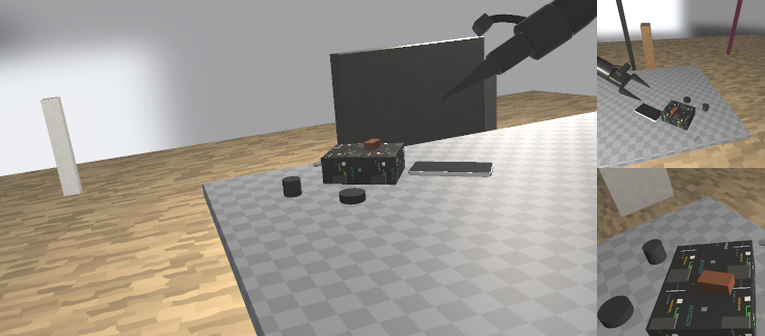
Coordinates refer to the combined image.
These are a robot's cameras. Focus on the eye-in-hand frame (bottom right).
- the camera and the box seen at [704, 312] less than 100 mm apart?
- No.
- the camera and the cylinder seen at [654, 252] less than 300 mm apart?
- No.
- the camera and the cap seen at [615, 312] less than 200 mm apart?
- No.
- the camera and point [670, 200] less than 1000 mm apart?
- No.
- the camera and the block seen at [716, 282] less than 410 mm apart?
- Yes.
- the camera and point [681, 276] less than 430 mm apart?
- Yes.
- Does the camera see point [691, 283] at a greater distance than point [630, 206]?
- No.
